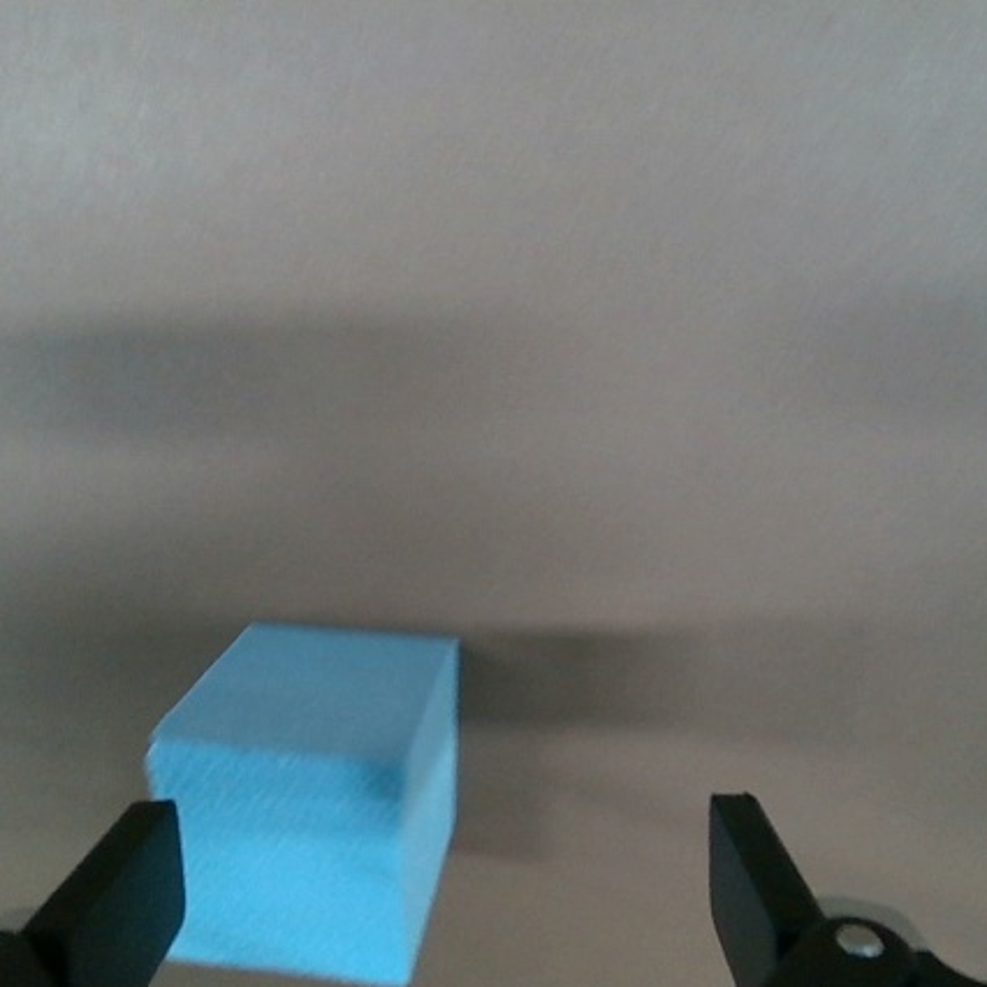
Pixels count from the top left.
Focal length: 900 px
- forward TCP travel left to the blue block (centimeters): 2.5
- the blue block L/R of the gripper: left
